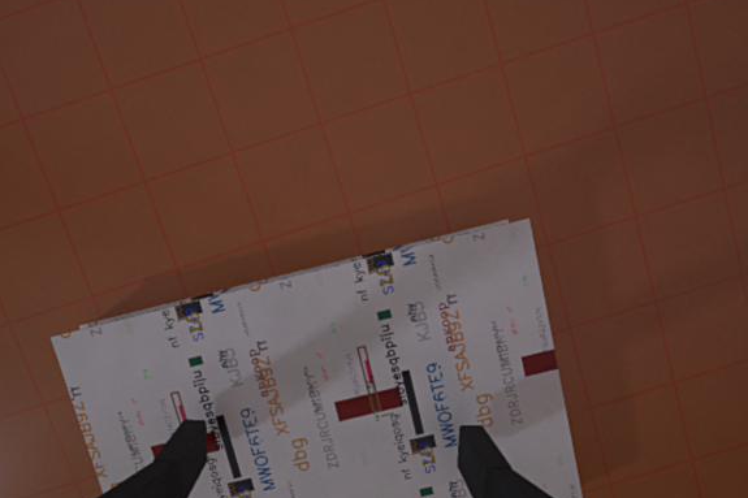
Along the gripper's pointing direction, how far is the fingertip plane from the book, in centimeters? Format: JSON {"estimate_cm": 0.8}
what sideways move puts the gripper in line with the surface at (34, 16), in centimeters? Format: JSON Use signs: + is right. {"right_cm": -12.6}
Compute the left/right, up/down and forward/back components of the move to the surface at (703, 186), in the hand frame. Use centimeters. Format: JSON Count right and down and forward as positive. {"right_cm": 16.5, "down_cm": -10.4, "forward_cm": 3.4}
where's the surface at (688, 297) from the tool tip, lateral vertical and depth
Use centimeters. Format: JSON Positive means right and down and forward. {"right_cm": 16.4, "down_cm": -5.4, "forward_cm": 3.3}
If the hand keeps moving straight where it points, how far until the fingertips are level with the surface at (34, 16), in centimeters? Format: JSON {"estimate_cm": 3.0}
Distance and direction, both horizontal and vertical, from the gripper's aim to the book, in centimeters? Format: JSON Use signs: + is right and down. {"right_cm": -0.1, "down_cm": -1.0}
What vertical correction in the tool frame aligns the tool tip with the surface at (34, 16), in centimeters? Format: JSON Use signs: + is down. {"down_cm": -17.4}
